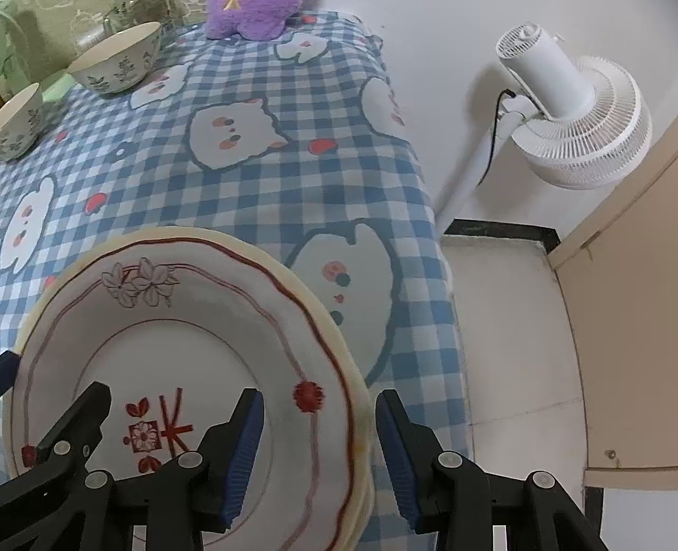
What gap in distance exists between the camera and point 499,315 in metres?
0.971

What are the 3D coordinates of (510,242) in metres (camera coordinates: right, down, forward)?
(0.649, -0.141, 1.102)

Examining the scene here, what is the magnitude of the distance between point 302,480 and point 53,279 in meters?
0.231

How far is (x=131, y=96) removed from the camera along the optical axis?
0.282m

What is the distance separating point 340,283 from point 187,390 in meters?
0.101

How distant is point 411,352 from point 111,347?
0.515 ft

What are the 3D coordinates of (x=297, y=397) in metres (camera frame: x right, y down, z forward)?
(-0.015, 0.044, 0.110)

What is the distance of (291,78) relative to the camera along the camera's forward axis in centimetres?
28.7

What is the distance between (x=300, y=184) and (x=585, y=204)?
113.4cm

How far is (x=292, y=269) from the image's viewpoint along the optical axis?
187 millimetres

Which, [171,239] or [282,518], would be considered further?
[171,239]

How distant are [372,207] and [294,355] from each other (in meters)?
0.129

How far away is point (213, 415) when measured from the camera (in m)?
0.120

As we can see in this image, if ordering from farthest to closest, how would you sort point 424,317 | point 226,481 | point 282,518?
1. point 424,317
2. point 282,518
3. point 226,481

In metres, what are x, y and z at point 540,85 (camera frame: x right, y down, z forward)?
(0.296, -0.289, 0.346)

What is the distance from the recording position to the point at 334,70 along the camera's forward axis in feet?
0.957

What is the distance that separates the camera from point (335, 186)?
21.7cm

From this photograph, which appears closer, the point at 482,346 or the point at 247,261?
the point at 247,261

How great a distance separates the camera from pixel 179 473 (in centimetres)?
6.3

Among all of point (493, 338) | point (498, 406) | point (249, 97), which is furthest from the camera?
point (493, 338)

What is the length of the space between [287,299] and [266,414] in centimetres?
4.8

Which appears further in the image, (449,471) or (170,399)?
(170,399)

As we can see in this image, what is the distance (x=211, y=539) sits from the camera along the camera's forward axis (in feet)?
0.308
